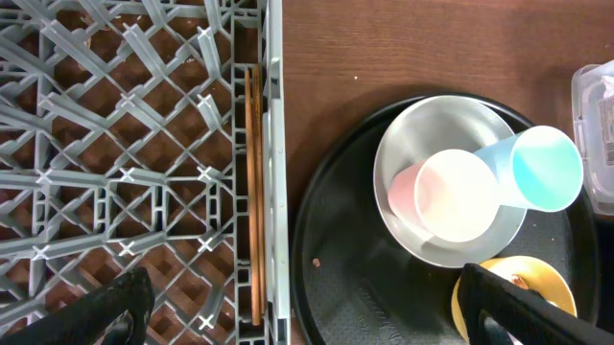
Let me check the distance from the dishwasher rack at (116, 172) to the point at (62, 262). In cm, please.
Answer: 9.1 cm
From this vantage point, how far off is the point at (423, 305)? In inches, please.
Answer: 13.3 in
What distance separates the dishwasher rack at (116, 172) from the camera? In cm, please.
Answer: 29.1 cm
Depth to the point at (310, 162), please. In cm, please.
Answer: 33.5 cm
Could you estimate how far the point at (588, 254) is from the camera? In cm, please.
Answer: 36.6 cm
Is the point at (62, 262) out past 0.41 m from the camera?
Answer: nope
